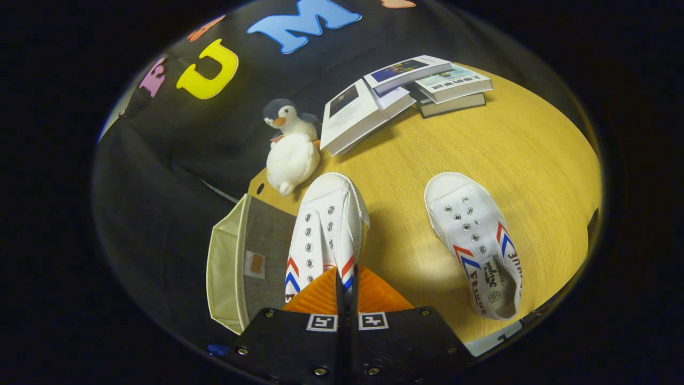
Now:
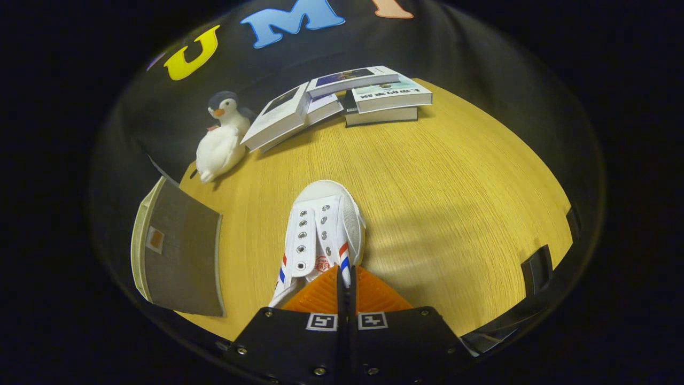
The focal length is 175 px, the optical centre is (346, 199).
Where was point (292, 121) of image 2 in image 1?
[373, 118]
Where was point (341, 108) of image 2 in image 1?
[413, 100]
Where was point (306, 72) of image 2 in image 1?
[351, 71]
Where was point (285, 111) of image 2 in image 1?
[361, 109]
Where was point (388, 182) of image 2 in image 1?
[490, 167]
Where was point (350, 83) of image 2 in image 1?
[411, 75]
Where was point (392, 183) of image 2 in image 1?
[494, 168]
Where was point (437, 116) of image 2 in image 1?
[499, 99]
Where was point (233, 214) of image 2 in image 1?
hidden
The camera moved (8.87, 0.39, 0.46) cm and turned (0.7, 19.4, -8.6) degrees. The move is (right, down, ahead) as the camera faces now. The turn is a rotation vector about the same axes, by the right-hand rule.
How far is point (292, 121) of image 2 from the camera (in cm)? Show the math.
In image 1: (373, 118)
Lens distortion: too large to triangulate
Depth ~ 31.6 cm
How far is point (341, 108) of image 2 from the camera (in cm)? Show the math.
In image 1: (413, 100)
Lens distortion: too large to triangulate
Depth ~ 36.2 cm
